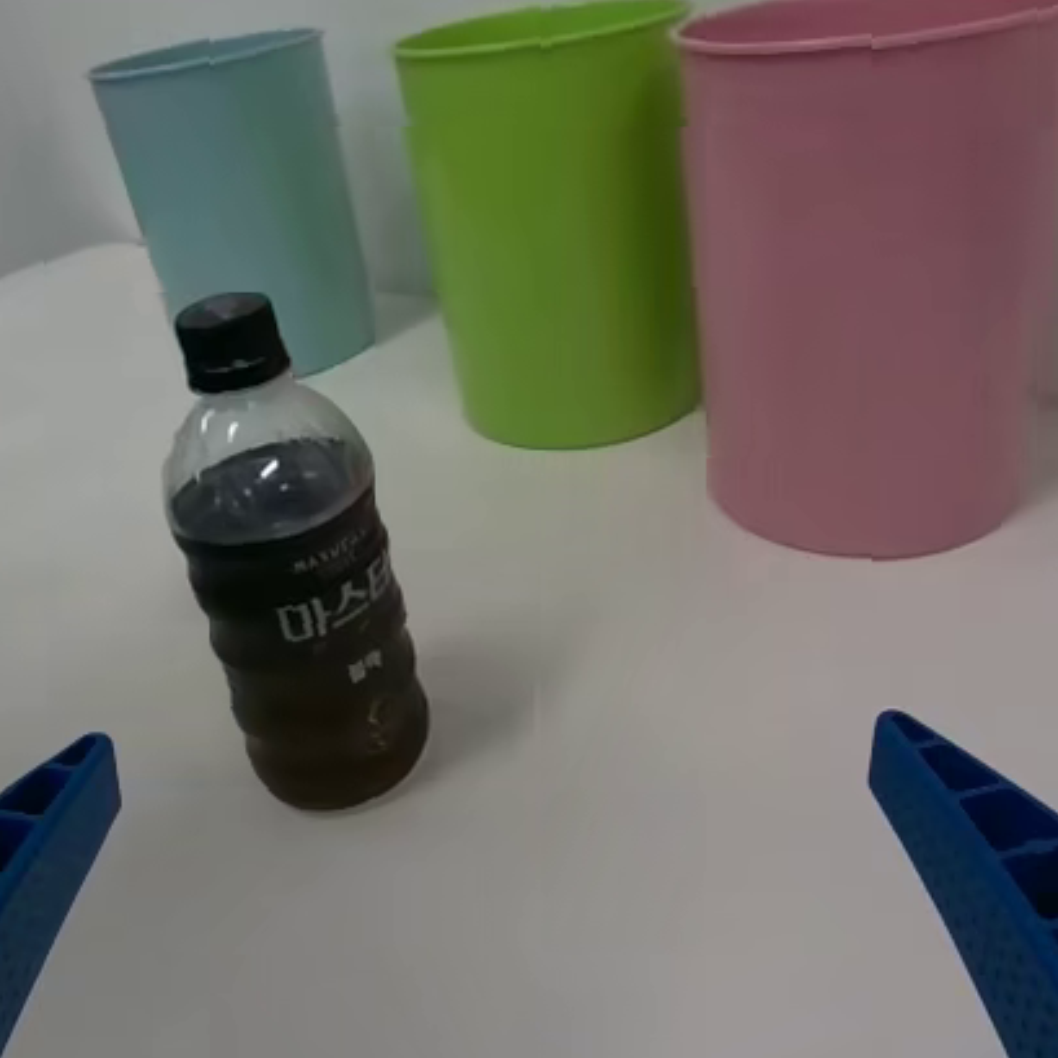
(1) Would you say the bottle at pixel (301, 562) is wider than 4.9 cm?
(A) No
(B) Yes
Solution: B
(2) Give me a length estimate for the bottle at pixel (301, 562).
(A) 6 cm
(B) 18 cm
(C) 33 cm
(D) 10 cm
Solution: B
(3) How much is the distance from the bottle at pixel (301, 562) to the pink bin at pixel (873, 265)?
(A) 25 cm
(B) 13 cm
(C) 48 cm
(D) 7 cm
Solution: A
